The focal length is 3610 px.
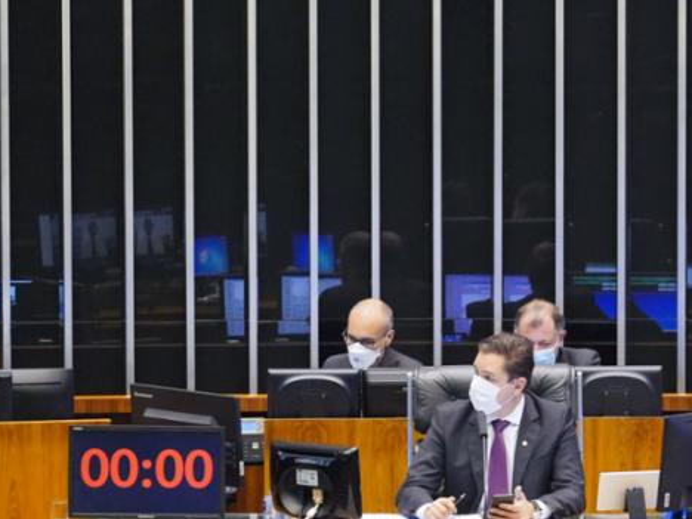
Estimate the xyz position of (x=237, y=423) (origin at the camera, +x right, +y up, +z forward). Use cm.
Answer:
(-34, -51, 1130)

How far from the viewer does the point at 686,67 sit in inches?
756

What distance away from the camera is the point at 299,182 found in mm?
19399

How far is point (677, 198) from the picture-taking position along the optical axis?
1924cm

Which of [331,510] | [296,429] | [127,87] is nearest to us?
[331,510]

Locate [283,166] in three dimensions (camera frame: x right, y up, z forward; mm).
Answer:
(-336, 499, 19355)

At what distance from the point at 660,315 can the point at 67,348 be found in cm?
315

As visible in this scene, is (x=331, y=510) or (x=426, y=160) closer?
(x=331, y=510)

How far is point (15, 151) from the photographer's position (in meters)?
19.2

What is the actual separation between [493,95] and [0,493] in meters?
6.00

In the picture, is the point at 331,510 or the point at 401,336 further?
the point at 401,336

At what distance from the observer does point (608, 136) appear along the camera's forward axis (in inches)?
761

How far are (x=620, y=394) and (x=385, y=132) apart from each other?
537cm

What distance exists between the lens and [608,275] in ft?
63.4

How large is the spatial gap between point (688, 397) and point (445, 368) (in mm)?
5010

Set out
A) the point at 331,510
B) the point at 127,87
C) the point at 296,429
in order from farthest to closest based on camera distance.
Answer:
1. the point at 127,87
2. the point at 296,429
3. the point at 331,510

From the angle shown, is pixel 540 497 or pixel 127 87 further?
pixel 127 87

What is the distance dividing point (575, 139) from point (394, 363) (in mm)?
4227

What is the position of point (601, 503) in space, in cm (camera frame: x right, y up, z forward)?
(73, -70, 1039)

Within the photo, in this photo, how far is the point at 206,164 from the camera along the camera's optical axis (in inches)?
760

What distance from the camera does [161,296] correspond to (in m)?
19.3

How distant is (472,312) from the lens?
19.4m

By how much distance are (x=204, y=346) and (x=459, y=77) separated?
1.98 meters
